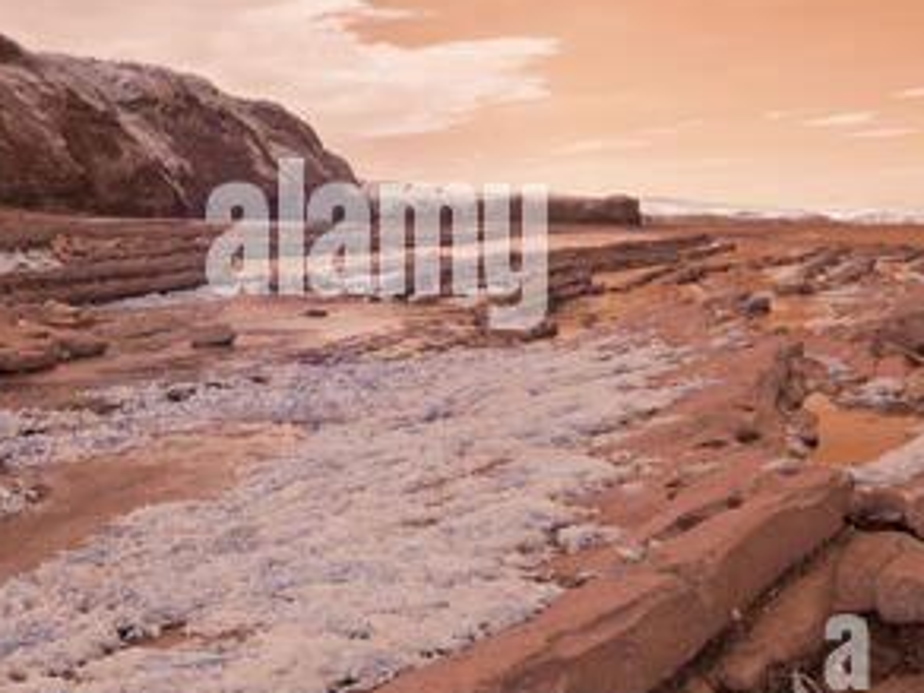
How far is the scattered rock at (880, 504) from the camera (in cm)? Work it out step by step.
Endpoints: (850, 507), (905, 507)
Real span ≈ 25.3 cm
Span in the image = 905 − 850 = 55 px
Focal length ≈ 750 px
Depth = focal length × real span / span in the image = 750 × 25.3 / 55 = 345.0 cm
